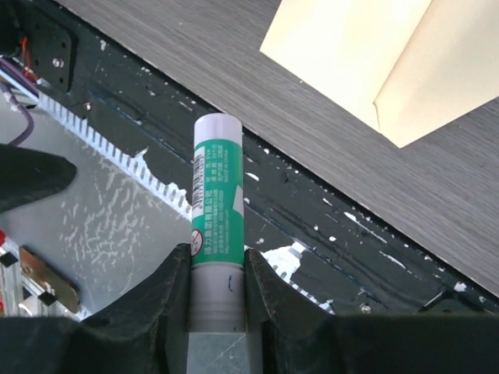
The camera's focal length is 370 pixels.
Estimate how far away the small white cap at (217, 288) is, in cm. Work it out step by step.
Actual size ≈ 2.1 cm
Edge pixels: (217, 264), (217, 332)
Size in pixels = 332 − 264 = 68 px
Depth = focal length × actual size / size in pixels = 370 × 2.1 / 68 = 11.4 cm
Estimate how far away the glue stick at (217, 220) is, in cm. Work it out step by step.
Actual size ≈ 7.9 cm
Edge pixels: (217, 113), (217, 332)
Size in pixels = 332 − 113 = 219 px
Depth = focal length × actual size / size in pixels = 370 × 7.9 / 219 = 13.3 cm
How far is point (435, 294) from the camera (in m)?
0.290
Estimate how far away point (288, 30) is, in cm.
25.8
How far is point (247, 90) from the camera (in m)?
0.296
